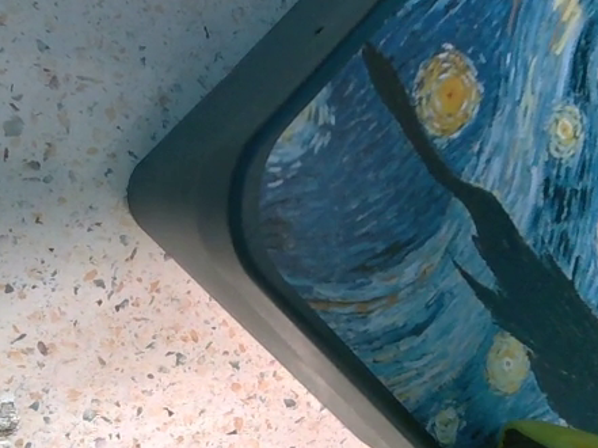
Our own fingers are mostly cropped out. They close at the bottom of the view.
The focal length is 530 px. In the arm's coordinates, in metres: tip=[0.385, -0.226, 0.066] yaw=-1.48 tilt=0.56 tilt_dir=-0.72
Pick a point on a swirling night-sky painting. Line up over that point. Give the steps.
Swirling night-sky painting: pixel (461, 197)
Spot straight below the gripper: (151, 360)
Gap right in the image ≈ 0.031 m
Gap up in the image ≈ 0.043 m
Image right, in the arm's axes = (cos(yaw), sin(yaw)) = (cos(-1.48), sin(-1.48)) = (0.091, -0.996)
Image up, in the arm's axes = (-sin(yaw), cos(yaw)) = (0.996, 0.091)
Move = gap right × image right + gap up × image up = 0.031 × (0.091, -0.996) + 0.043 × (0.996, 0.091) = (0.046, -0.027) m
Goal = tip + move = (0.385, -0.226) + (0.046, -0.027) = (0.431, -0.253) m
Length of the move = √(0.046² + (-0.027)²) = 0.053 m
Lined up before the move (within 0.02 m)? 0.053 ≥ 0.02, so no
